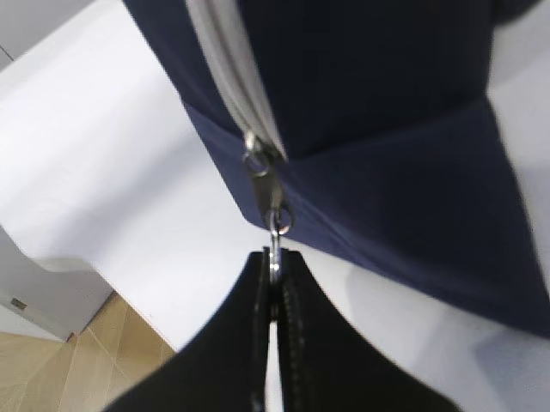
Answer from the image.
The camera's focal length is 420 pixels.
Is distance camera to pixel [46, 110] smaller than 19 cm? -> no
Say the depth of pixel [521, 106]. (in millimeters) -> approx. 222 mm
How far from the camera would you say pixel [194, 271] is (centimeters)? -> approx. 23.2 cm
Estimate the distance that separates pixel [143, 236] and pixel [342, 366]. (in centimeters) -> approx. 21.7 cm
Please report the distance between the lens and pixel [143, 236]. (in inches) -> approx. 10.4 in
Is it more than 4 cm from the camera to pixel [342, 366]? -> yes
